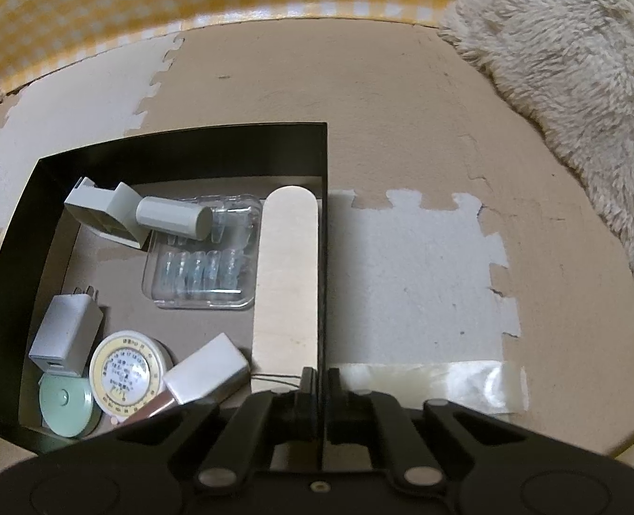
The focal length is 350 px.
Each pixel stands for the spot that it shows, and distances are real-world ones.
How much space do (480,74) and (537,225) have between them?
0.193 metres

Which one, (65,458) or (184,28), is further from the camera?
(184,28)

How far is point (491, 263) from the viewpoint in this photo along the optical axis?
21.5 cm

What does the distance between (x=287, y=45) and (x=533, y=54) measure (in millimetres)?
247

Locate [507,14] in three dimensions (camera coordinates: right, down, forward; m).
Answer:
(0.175, -0.235, 0.235)

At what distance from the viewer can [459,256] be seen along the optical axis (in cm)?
21.8

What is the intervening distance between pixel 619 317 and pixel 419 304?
17.4 cm

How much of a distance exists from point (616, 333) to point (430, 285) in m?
0.163

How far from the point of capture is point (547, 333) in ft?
0.633

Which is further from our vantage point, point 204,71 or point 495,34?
point 204,71

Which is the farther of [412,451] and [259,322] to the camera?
[259,322]

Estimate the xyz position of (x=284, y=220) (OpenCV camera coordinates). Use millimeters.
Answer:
(-19, -22, 210)

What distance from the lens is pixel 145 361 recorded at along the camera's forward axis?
0.171 metres

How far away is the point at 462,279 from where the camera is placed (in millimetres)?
211

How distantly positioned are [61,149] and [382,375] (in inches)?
14.44

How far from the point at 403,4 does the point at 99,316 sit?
0.456 metres

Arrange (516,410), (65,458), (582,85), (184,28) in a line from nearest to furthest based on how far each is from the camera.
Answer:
(65,458)
(516,410)
(582,85)
(184,28)

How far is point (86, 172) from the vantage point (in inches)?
7.90

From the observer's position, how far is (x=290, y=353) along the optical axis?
0.175 metres

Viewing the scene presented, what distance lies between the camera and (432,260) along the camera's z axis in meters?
0.217

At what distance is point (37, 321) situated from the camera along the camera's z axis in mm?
181

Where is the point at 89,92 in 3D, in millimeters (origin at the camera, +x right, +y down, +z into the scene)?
(-274, -207, 325)

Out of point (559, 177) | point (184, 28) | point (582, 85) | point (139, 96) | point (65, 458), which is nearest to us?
point (65, 458)
